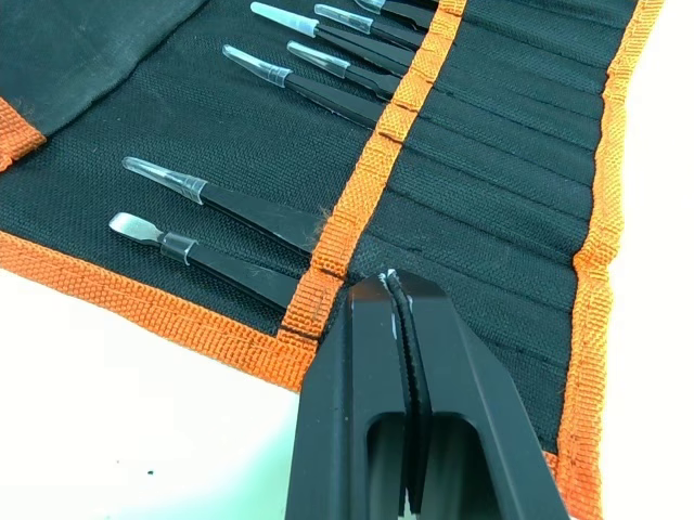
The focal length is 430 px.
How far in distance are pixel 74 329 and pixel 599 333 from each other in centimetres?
12.4

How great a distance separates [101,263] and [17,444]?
0.042 meters

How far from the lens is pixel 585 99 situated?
0.143m

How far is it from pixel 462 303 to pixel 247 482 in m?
0.062

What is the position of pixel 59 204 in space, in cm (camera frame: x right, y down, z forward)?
(-7.5, -1.4, 11.1)

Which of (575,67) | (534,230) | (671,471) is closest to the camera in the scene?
(671,471)

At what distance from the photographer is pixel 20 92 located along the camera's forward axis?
0.391 ft

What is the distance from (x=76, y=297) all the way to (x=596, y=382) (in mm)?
123

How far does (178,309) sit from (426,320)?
0.197 feet

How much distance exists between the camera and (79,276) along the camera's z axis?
0.102 metres

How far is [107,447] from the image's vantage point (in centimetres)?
8.9

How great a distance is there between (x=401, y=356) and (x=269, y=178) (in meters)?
0.072

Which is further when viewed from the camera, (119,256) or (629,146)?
(629,146)

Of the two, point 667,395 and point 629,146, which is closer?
point 667,395

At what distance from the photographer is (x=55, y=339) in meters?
0.097

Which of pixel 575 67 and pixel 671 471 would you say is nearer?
pixel 671 471

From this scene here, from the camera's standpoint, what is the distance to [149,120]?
4.98 inches

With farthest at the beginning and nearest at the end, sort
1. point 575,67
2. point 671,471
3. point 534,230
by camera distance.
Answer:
1. point 575,67
2. point 534,230
3. point 671,471

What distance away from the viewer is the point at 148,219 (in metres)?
0.111

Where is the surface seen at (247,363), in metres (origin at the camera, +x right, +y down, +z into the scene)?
(-0.022, 0.024, 0.096)

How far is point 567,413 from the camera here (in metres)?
0.093

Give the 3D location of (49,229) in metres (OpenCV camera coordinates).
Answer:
(-0.075, -0.007, 0.107)

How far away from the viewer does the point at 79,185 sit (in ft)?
0.375
